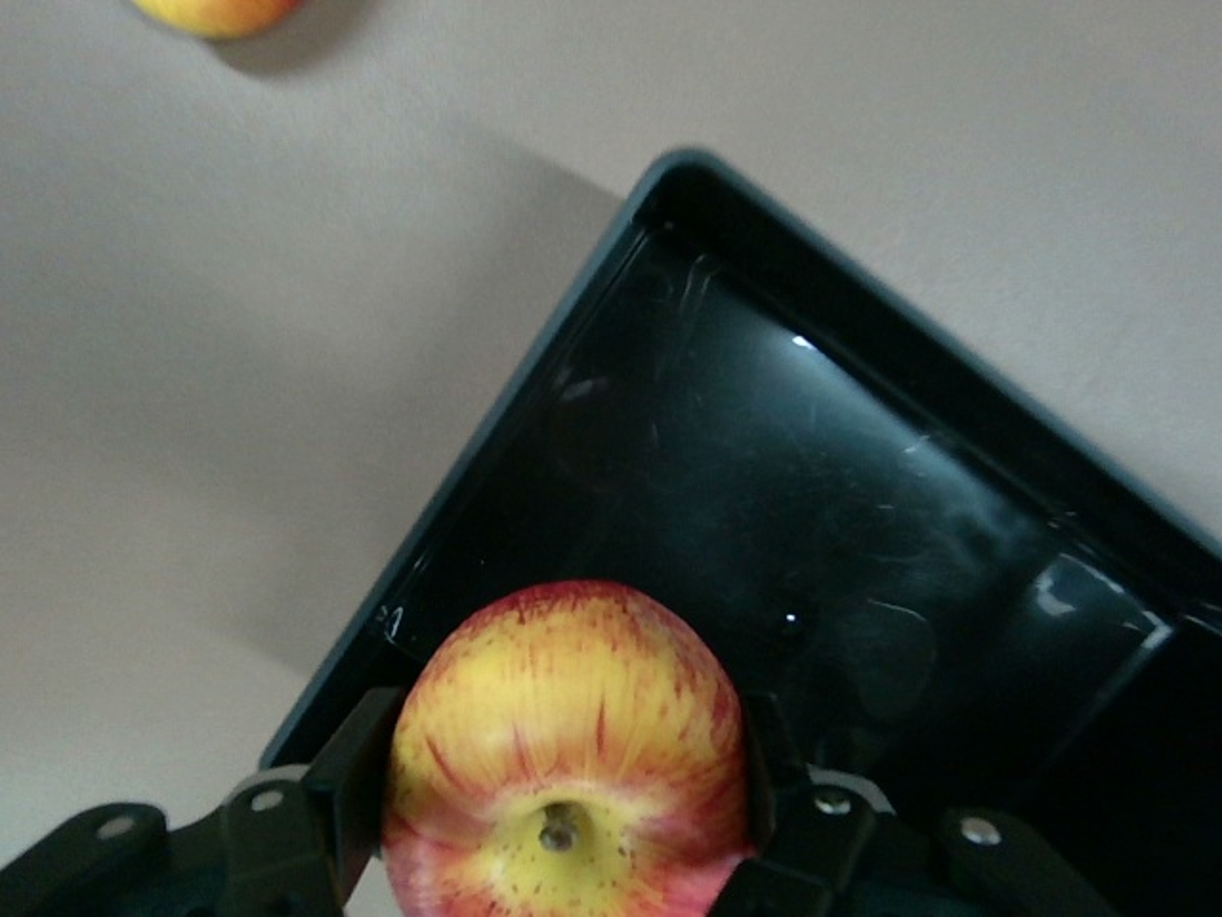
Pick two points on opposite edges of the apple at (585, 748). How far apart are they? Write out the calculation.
Actual size ≈ 6.4 cm
Edge pixels: (390, 748), (745, 748)
Size in the image = 745 - 390 = 355 px
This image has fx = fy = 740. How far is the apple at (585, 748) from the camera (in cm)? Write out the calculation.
Depth = focal length × actual size / size in the image = 740 × 6.4 / 355 = 13.3 cm
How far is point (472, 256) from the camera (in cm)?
29.4
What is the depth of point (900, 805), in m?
0.35
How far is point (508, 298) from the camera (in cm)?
29.8
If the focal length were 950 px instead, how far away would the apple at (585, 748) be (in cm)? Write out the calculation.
Depth = focal length × actual size / size in the image = 950 × 6.4 / 355 = 17.1 cm
